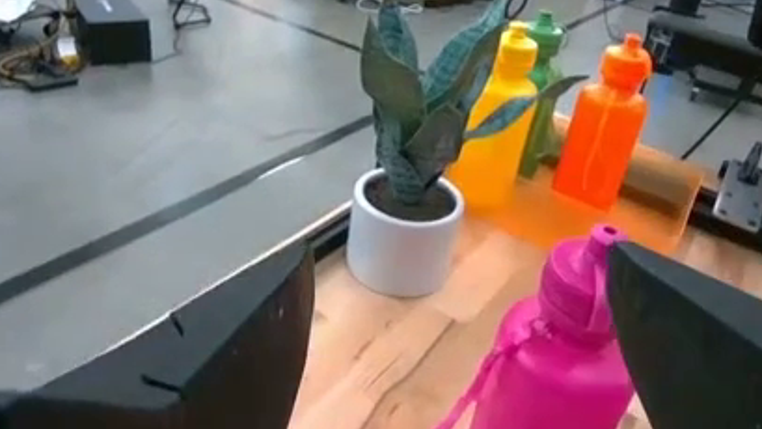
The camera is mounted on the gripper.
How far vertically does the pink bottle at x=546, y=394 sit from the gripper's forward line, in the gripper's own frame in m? down 0.144
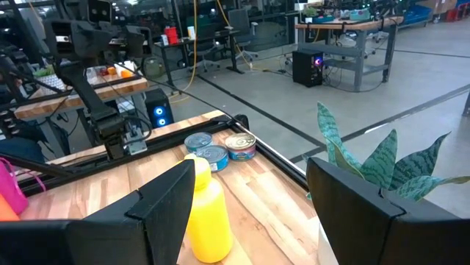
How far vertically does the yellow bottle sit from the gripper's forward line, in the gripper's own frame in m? down 0.212
